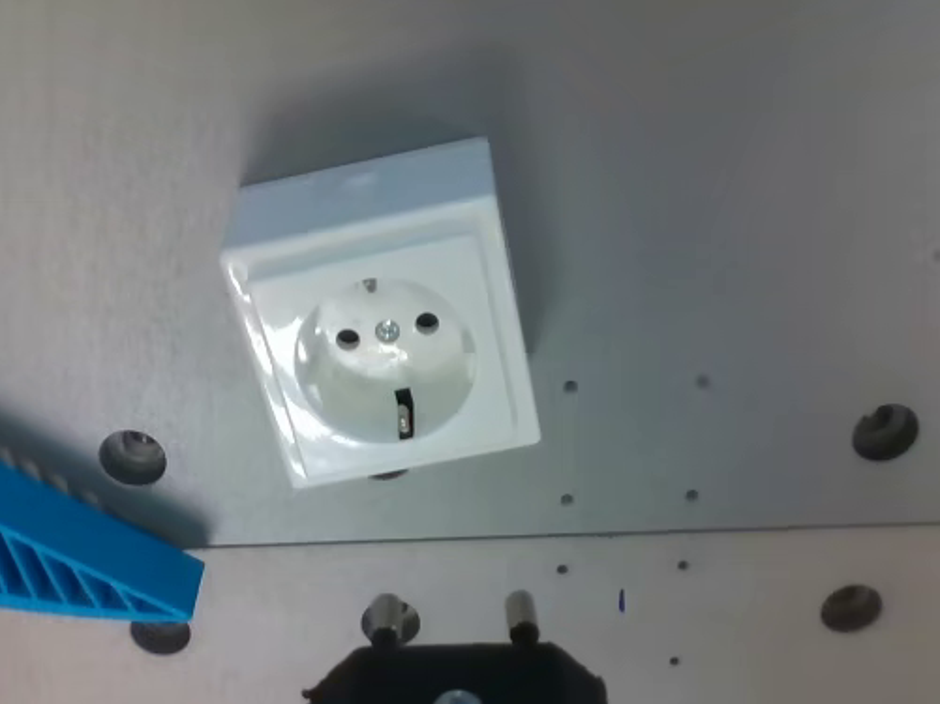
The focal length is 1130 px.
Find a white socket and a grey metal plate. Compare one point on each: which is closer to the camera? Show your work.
White socket: at (366, 269), depth ~ 23.4 cm
Grey metal plate: at (762, 194), depth ~ 27.4 cm
Comparison: 23.4 < 27.4
Closer: white socket
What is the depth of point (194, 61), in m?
0.258
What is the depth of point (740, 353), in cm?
29.6
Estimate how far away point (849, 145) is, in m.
0.269
